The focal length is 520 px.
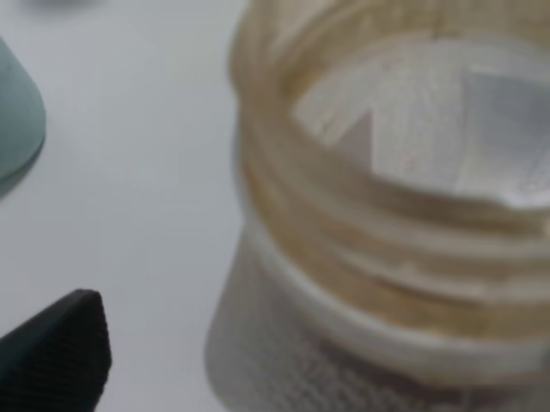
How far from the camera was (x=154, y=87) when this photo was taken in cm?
22.6

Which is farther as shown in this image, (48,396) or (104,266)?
(104,266)

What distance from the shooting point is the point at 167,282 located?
0.167 meters

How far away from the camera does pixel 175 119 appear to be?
0.702 feet

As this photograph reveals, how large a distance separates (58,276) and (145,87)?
0.094 metres

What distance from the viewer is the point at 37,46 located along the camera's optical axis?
247 mm

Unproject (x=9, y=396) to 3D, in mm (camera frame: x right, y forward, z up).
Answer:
(-47, 92, -33)

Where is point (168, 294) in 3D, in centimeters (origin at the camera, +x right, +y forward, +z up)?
(-3.5, 16.4, -2.7)

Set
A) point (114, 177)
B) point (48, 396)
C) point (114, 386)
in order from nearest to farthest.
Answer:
1. point (48, 396)
2. point (114, 386)
3. point (114, 177)

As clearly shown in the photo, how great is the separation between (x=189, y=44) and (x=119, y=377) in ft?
0.509

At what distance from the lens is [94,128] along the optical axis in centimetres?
21.2

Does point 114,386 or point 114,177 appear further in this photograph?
point 114,177

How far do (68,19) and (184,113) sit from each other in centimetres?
9.4

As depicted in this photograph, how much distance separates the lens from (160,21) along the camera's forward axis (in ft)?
0.833

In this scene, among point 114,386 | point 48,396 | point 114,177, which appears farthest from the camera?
point 114,177

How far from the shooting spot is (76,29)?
254mm

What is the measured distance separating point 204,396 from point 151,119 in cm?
11.7

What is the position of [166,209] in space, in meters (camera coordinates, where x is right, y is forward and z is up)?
(-0.041, 0.187, 0.000)

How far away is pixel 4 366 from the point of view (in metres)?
0.093

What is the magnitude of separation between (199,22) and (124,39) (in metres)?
0.036

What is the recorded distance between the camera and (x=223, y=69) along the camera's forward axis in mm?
232

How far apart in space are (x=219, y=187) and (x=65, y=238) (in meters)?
0.056
